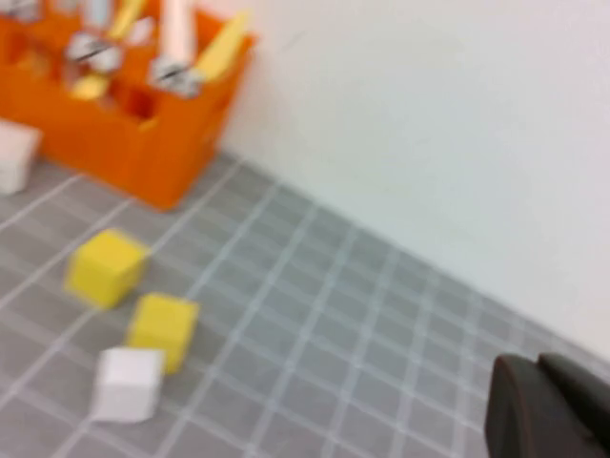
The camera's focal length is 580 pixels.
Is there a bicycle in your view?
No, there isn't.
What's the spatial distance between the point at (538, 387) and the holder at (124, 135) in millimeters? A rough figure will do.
444
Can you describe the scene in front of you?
I see a grey surface marked with a grid of lighter lines, with a plain pale wall or panel behind it. Two yellow blocks and a white or silver one sit on the left side, and an orange holder with white and yellow items in it stands at the upper left. The picture is blurry, and a dark shape, probably part of my gripper, shows at the lower right.
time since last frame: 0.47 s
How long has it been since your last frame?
It has been 0.47 seconds since my last frame.
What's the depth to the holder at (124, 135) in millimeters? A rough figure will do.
484
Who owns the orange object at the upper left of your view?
I can't tell that from the photo.
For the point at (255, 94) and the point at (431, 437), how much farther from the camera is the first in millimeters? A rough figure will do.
145
